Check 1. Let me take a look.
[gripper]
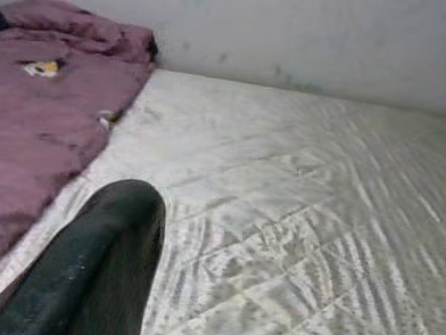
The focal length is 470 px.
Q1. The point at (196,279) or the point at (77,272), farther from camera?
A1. the point at (196,279)

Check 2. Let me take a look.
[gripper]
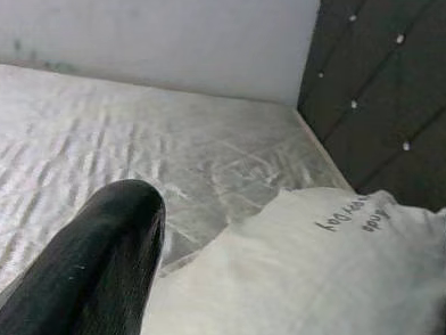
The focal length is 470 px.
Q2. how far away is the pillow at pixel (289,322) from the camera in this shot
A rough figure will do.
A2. 41 centimetres

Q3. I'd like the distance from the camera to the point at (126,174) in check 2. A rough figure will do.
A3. 90 centimetres

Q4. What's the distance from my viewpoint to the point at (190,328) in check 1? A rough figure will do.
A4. 57 centimetres

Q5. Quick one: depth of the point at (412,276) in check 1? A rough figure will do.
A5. 70 centimetres

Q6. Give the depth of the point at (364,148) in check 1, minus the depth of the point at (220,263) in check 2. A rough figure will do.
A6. 63 centimetres

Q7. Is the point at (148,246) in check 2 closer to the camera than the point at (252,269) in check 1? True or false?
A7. true

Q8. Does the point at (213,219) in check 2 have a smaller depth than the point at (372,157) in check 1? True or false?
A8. true

